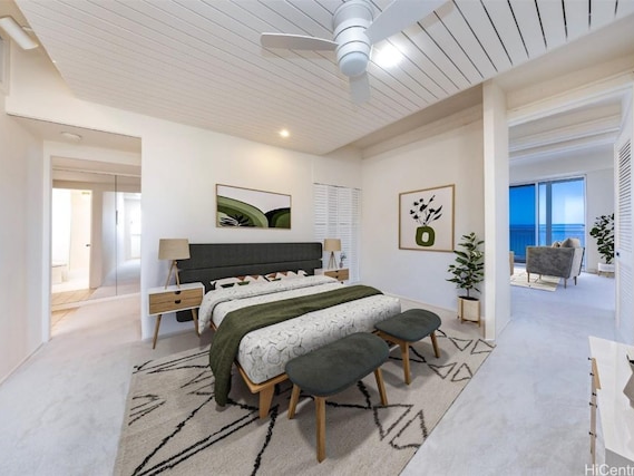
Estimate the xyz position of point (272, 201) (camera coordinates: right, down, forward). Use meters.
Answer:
(-0.73, -0.60, 4.01)

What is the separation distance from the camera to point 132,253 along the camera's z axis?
5692 mm

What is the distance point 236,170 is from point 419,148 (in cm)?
307

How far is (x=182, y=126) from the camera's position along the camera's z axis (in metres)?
3.21

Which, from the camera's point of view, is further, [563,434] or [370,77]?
[370,77]

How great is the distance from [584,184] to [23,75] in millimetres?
10994

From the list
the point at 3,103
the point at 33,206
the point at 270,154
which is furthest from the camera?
the point at 270,154

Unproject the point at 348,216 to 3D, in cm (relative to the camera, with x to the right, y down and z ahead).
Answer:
(65, -44, 508)

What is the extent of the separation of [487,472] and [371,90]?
3.04 meters

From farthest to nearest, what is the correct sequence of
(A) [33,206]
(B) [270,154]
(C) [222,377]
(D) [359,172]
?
(D) [359,172] > (B) [270,154] > (A) [33,206] > (C) [222,377]

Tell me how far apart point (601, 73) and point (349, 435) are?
401cm

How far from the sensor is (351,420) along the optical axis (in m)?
1.66

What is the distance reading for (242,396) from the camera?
1.94 meters

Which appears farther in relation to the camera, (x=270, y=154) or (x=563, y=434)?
(x=270, y=154)

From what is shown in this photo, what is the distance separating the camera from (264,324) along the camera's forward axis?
1917 millimetres

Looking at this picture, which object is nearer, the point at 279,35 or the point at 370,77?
the point at 279,35

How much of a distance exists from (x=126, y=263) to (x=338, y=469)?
5932mm

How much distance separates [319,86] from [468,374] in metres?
3.03

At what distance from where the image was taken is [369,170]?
16.7ft

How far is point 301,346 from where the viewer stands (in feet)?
5.89

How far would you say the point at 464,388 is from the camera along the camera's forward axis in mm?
1975

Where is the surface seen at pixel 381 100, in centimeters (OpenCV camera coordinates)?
(72, -153, 272)

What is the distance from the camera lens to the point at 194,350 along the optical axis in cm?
270
